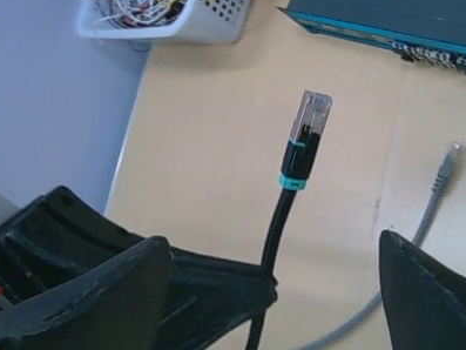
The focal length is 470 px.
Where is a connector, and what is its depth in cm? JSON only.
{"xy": [315, 107], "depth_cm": 19.6}
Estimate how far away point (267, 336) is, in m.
0.461
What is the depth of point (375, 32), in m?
0.414
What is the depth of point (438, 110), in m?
0.399
